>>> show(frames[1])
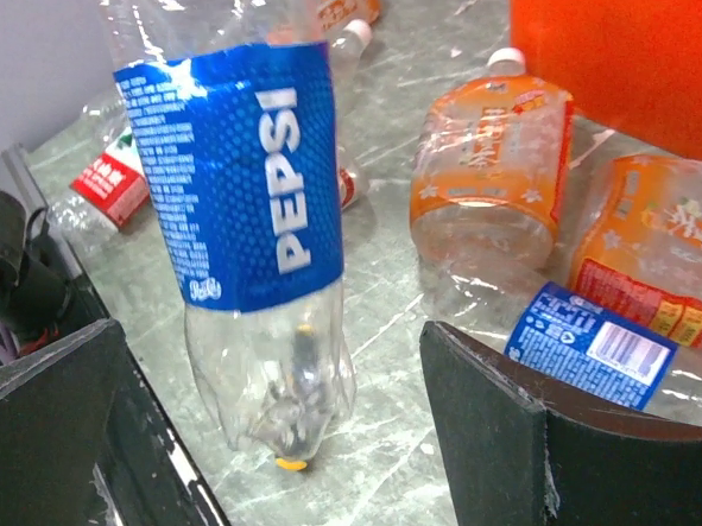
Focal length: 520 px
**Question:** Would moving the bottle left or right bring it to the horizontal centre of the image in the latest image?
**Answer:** right

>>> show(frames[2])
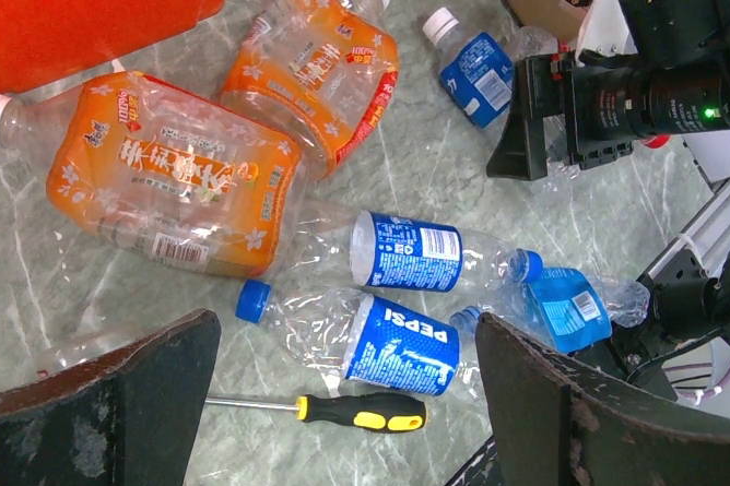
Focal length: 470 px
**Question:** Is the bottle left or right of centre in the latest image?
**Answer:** left

